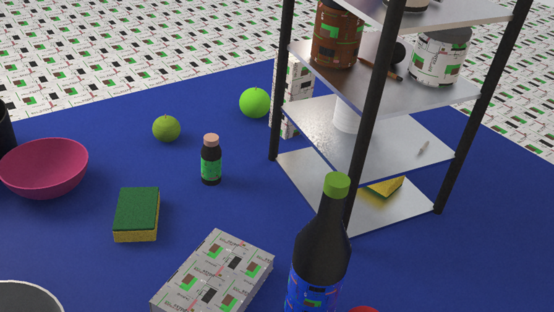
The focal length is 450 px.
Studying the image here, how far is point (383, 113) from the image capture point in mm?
692

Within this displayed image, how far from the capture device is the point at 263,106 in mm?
1127

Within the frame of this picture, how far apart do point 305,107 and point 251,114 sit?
221mm

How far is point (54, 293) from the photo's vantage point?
0.719 m

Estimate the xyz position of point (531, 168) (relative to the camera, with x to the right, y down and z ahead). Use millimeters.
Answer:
(617, 31, 1099)

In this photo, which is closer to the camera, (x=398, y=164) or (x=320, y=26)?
(x=320, y=26)

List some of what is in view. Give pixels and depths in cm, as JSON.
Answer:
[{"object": "bottle", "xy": [321, 253], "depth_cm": 56.6}, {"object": "pen", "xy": [389, 73], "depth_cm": 79.0}, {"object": "jar", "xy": [439, 56], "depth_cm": 73.8}, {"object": "bowl", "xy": [44, 168], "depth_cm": 93.2}]

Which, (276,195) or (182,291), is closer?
(182,291)

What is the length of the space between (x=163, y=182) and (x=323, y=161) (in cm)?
35.5

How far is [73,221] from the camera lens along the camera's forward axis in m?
0.839

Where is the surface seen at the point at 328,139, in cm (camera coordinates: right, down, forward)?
(9.7, -3.1, 86.5)

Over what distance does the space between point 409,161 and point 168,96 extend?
680mm

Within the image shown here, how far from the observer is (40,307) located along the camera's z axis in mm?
622

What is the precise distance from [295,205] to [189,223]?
215mm

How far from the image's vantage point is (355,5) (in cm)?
65.9

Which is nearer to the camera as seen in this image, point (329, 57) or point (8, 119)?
point (329, 57)

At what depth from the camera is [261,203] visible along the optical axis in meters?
0.920

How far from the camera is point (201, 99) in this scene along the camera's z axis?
122.0 cm
